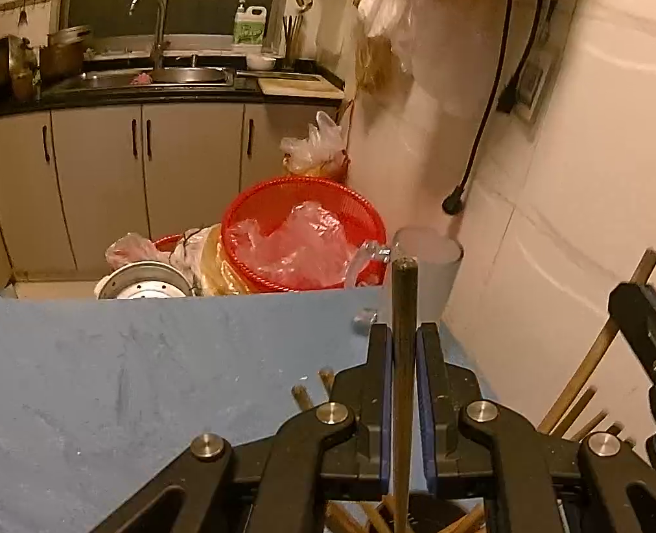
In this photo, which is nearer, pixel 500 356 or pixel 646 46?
pixel 646 46

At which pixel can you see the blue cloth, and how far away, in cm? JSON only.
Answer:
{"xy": [74, 404], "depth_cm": 34.7}

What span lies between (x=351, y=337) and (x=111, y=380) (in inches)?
11.75

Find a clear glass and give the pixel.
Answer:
(430, 268)

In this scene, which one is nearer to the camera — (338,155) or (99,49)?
(338,155)

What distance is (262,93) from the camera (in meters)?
1.218

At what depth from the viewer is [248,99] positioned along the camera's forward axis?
4.046ft

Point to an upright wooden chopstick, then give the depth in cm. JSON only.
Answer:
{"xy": [402, 372], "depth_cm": 11.2}

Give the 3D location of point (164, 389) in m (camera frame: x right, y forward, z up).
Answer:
(-0.180, 0.392, -0.133)

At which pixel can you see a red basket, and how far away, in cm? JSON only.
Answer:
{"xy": [301, 235], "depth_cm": 73.1}

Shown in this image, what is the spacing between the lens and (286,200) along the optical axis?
2.901 feet

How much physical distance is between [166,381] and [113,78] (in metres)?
1.409

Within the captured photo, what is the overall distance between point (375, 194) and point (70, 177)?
111.8 centimetres

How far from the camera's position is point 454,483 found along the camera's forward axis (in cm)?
6.4

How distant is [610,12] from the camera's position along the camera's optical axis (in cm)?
30.4

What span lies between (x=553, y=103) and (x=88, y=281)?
1736mm

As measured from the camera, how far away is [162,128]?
122.3 cm

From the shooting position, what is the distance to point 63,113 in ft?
3.556

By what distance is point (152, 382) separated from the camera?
1.295ft

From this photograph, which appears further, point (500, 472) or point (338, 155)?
point (338, 155)

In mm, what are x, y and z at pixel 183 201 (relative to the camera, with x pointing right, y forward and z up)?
(-544, 1405, 227)
